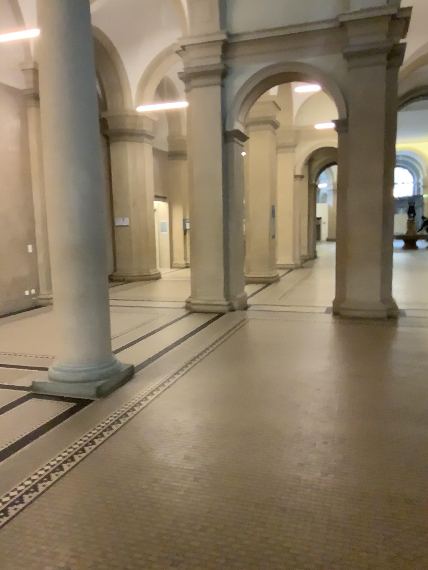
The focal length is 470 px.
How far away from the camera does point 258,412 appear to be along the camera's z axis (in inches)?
151

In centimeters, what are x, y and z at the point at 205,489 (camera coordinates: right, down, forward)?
(-5, 124, 274)

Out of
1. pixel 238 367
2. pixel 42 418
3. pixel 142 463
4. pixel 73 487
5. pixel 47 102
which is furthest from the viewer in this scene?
pixel 238 367

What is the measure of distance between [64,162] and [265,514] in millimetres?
3353

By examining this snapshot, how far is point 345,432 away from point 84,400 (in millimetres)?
2243

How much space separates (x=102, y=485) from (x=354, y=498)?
147 centimetres

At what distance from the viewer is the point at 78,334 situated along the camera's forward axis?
448 cm

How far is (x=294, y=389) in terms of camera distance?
4316 millimetres

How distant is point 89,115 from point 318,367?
3354 millimetres

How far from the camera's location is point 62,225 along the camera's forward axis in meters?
4.37

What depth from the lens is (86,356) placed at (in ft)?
14.9

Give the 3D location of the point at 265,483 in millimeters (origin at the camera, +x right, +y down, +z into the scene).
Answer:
(312, 1225, 2801)

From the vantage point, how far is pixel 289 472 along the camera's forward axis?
2.92 metres

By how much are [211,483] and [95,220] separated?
2.61m

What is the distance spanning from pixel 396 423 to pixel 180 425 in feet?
5.43

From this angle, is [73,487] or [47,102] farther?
[47,102]

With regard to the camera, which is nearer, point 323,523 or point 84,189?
point 323,523

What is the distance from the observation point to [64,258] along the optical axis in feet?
14.5

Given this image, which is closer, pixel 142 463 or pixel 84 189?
pixel 142 463

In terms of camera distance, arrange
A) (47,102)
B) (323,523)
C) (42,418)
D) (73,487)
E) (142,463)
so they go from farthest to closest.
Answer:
(47,102), (42,418), (142,463), (73,487), (323,523)

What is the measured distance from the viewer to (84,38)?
13.7 ft

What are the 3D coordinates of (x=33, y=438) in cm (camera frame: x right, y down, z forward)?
(-132, 117, 343)

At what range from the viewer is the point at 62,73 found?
13.8ft
